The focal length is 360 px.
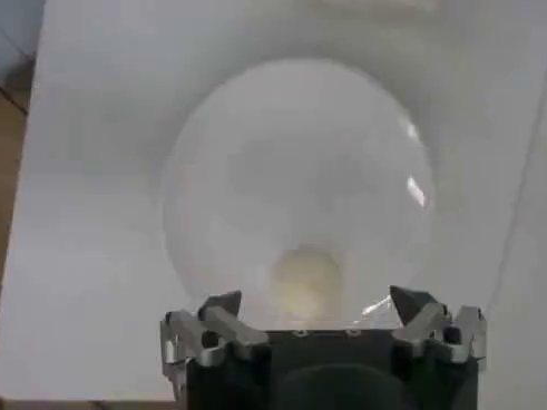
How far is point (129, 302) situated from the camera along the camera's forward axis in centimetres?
37.9

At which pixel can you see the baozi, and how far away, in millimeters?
(304, 279), 409 millimeters

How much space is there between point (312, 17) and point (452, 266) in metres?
0.353

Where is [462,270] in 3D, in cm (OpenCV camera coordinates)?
(25.5, 8.8, 46.8)

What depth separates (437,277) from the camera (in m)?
0.460

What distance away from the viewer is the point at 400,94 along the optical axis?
0.422m

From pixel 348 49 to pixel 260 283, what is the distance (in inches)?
10.95

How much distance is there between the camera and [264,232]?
0.399 m

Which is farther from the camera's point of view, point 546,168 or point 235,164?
point 546,168

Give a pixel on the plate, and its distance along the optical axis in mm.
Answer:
(277,157), 393 mm

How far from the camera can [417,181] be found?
42.0 centimetres

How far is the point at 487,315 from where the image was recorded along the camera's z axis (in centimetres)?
48.8

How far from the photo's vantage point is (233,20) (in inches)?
14.72

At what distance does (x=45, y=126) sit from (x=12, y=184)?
75.9 centimetres

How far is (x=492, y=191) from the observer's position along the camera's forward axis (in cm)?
46.6

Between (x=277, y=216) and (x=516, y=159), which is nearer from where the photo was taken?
(x=277, y=216)

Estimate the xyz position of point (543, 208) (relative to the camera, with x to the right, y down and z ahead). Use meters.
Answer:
(0.376, 0.005, 0.475)

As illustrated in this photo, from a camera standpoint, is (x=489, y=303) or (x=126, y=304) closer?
(x=126, y=304)

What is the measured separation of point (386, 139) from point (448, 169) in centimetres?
10.6
